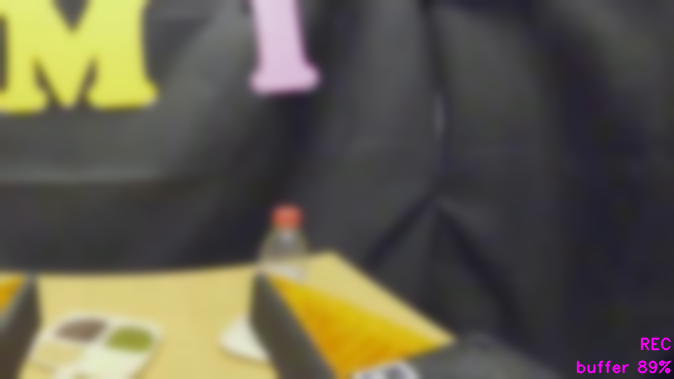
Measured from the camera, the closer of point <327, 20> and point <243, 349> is point <243, 349>.
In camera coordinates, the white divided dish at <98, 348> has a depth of 454 millimetres.
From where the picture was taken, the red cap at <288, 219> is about 496 millimetres away.
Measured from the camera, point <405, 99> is 1037 millimetres away.
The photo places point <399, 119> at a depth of 1043 millimetres.
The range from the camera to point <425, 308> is 1180 millimetres.
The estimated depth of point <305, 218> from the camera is 1029 millimetres.
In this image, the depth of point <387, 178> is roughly 1068 millimetres.
